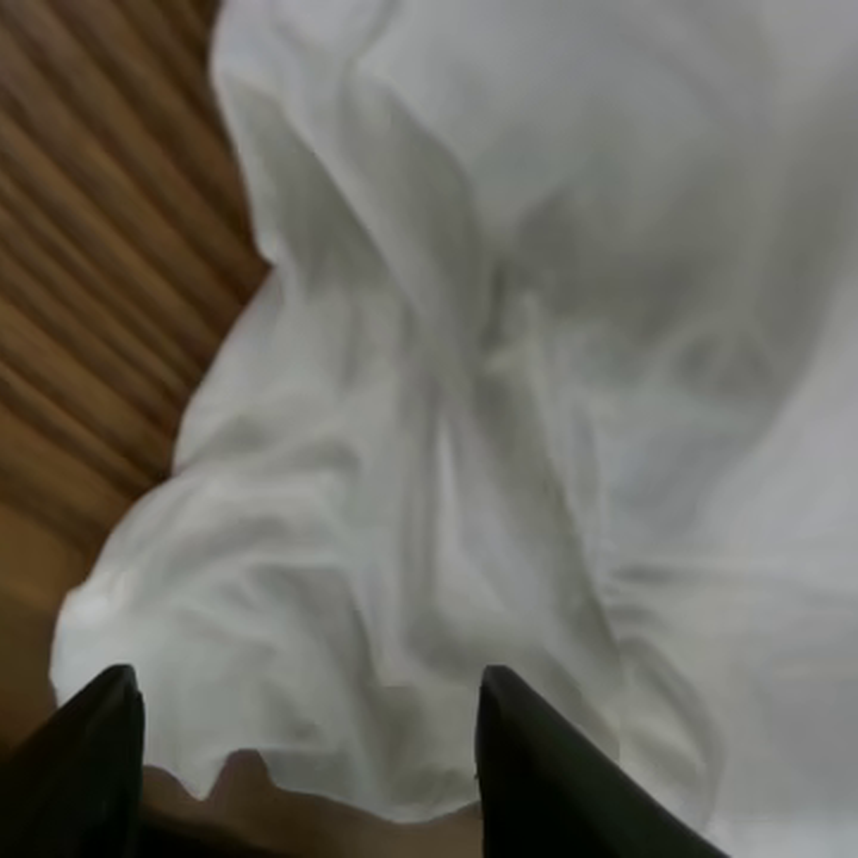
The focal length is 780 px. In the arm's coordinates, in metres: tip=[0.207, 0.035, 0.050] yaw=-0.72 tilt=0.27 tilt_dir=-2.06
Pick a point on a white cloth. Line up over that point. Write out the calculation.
White cloth: at (630, 427)
Spot straight below the gripper: (290, 383)
Gap right in the image ≈ 0.069 m
Gap up in the image ≈ -0.014 m
Image right, in the arm's axes = (cos(yaw), sin(yaw)) = (cos(-0.72), sin(-0.72)) = (0.752, -0.659)
Image up, in the arm's axes = (-sin(yaw), cos(yaw)) = (0.659, 0.752)
Move = gap right × image right + gap up × image up = 0.069 × (0.752, -0.659) + (-0.014) × (0.659, 0.752) = (0.043, -0.056) m
Goal = tip + move = (0.207, 0.035) + (0.043, -0.056) = (0.250, -0.021) m
Distance to move = √(0.043² + (-0.056)²) = 0.071 m
Lined up already (within 0.02 m)? 0.071 ≥ 0.02, so no
